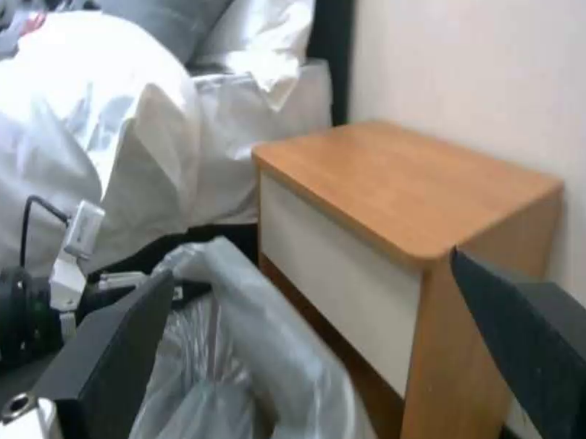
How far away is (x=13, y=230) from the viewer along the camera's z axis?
49.3 cm

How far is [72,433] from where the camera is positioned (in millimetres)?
74

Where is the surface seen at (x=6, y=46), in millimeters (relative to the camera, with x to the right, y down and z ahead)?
(-542, -246, 659)

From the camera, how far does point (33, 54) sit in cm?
55.3

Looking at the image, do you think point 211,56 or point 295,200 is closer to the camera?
point 295,200

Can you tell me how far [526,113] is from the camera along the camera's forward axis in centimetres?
57.3

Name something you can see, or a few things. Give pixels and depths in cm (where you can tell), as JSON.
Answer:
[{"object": "table", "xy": [402, 185], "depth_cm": 51.6}, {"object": "bag", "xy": [250, 380]}]

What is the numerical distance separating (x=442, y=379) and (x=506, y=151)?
323 mm

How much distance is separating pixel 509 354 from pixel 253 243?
0.70m

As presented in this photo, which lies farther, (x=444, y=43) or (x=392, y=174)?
(x=444, y=43)

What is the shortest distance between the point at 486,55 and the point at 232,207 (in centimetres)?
50.9

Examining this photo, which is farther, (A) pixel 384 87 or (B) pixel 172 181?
(A) pixel 384 87

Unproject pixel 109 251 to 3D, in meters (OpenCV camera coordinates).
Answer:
(-0.310, 0.040, 0.583)

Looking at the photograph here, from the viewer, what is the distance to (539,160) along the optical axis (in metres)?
0.57

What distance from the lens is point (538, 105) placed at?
557 mm

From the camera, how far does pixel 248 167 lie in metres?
0.73

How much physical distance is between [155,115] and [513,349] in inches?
18.60

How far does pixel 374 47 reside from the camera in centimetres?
80.1
